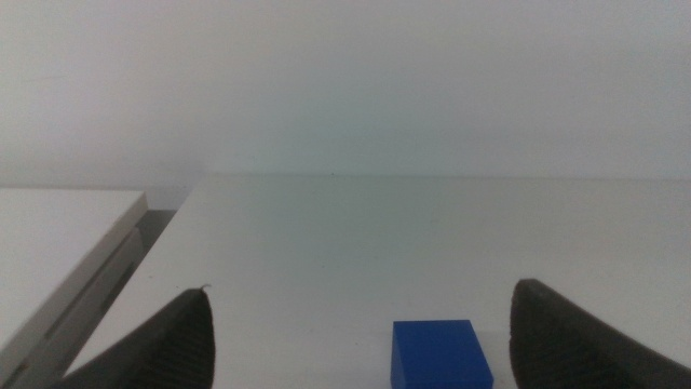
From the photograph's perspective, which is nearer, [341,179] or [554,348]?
[554,348]

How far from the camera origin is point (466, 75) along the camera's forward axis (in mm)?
578

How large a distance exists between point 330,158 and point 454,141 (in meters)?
0.158

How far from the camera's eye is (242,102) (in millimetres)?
599

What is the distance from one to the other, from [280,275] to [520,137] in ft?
1.167

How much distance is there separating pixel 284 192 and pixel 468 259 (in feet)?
0.785

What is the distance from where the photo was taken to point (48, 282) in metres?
0.428

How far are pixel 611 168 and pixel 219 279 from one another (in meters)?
0.505

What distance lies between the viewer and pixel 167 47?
0.572 m

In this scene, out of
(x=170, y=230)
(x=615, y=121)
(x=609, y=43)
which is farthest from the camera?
(x=615, y=121)

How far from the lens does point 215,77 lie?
58.6cm

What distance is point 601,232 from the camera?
51.9 cm

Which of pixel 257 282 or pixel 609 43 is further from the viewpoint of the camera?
pixel 609 43

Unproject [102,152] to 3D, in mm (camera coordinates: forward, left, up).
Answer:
(636, 314, 54)

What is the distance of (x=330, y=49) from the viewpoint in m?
0.567

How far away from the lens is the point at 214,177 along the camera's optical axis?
0.636 metres

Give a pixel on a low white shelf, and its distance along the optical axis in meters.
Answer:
[54,259], 0.462 meters

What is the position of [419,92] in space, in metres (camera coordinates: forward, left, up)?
(0.588, -0.089, 0.123)
